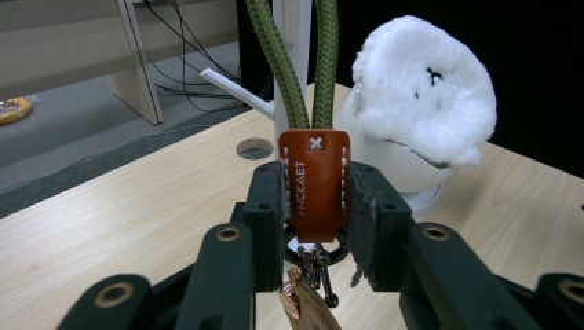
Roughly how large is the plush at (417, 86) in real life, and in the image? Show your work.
True size ≈ 14.6 cm
Edge pixels: (354, 61), (496, 119)
Apparent size = sqrt((496 - 354)^2 + (119 - 61)^2) = 153 px
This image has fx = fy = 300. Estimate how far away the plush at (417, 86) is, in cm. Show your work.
Depth = focal length * true size / apparent size = 300 * 14.6 / 153 = 28.6 cm
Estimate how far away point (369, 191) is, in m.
0.082
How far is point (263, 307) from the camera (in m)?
0.233
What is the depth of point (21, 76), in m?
1.113
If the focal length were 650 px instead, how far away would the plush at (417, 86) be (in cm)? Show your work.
Depth = focal length * true size / apparent size = 650 * 14.6 / 153 = 62.0 cm
